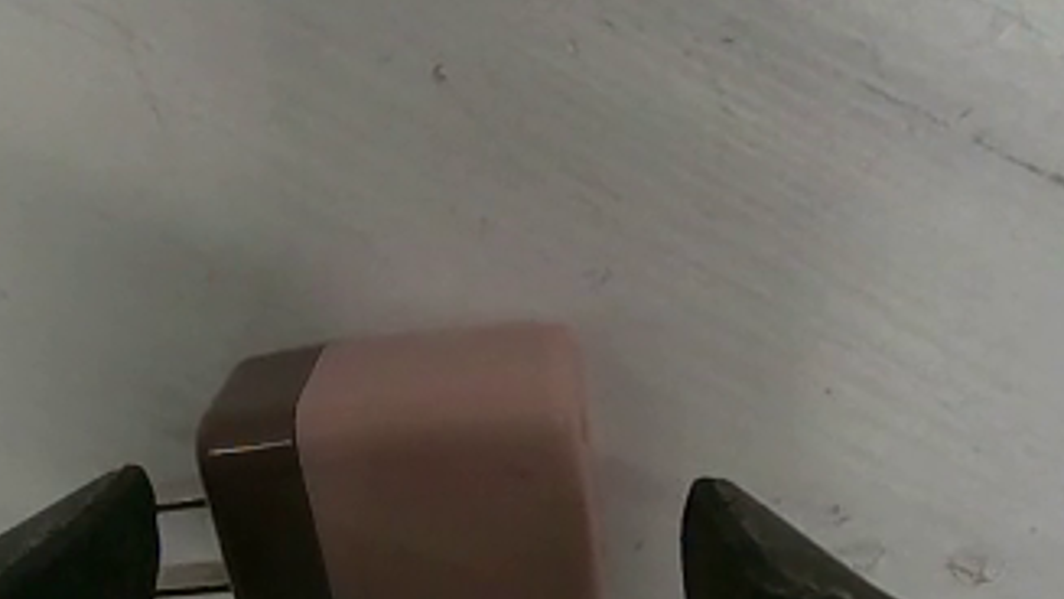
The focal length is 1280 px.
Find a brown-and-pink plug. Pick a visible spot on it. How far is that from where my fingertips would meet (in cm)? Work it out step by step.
Where the fingertips would meet: pixel (415, 509), depth ≈ 14.9 cm
Brown-and-pink plug: pixel (392, 480), depth ≈ 14.4 cm
Forward = object depth - fingertip depth = 14.4 - 14.9 = -0.5 cm
Right of the fingertips ≈ -0.2 cm
Down from the fingertips ≈ -0.4 cm
Distance = sqrt(forward^2 + right^2 + down^2) = sqrt((-0.5)^2 + (-0.2)^2 + (-0.4)^2) = 0.7 cm
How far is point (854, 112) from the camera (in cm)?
15.1
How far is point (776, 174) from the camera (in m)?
0.15
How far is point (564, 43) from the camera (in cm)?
15.1
